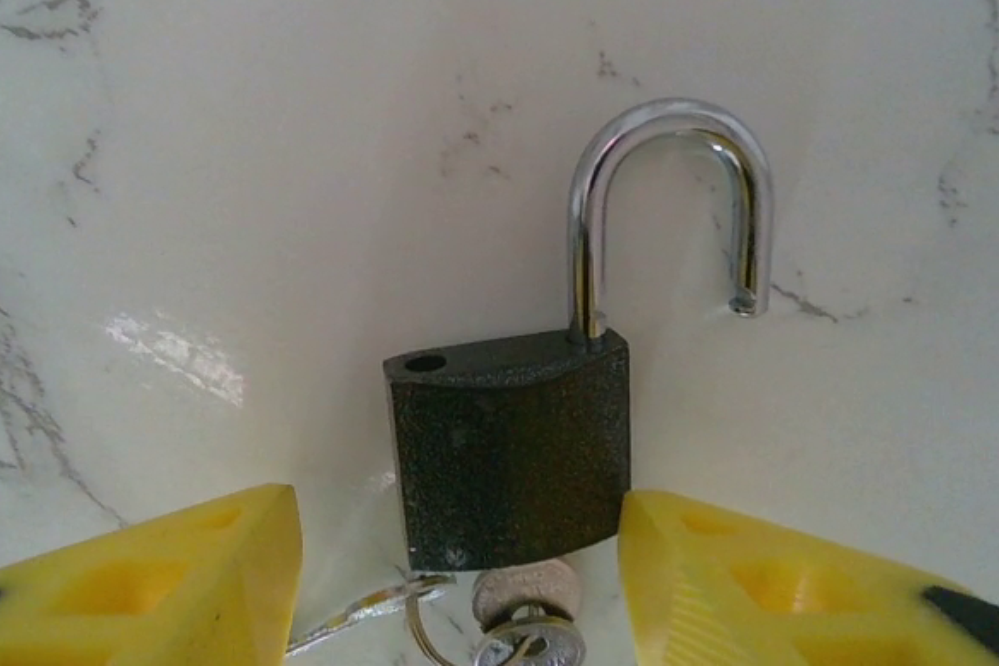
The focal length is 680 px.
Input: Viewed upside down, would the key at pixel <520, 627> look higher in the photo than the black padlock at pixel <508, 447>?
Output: yes
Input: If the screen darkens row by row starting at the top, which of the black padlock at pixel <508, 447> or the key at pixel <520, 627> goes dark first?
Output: the black padlock
